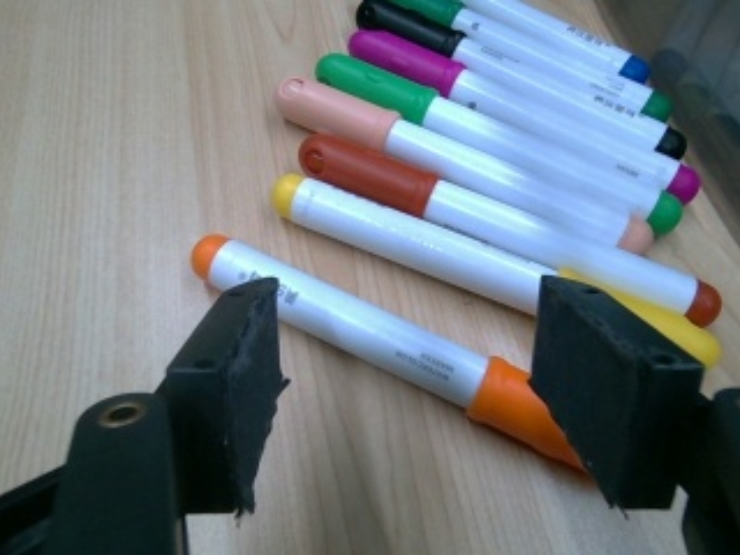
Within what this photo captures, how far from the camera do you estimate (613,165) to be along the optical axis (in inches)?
6.65

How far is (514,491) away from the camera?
0.129 meters

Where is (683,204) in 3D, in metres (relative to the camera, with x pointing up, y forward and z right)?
(0.024, 0.168, 0.105)

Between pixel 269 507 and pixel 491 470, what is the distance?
57mm

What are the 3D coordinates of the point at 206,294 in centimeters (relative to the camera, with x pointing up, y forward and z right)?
(-0.5, 15.2, -5.0)

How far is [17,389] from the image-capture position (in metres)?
0.136

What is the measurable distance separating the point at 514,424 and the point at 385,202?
7.7 cm

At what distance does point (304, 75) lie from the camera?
0.202 meters

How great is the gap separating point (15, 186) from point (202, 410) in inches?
5.92

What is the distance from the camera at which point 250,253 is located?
0.145 m

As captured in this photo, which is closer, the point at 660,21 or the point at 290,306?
the point at 290,306

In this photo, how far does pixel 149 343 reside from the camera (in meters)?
0.144

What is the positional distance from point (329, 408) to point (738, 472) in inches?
3.82

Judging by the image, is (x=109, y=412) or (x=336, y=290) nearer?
(x=109, y=412)

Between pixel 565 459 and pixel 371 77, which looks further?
pixel 371 77

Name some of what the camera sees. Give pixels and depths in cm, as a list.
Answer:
- orange marker (373, 336): 13.4 cm

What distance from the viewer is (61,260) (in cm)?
15.6

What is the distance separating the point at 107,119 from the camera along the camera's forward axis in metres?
0.186
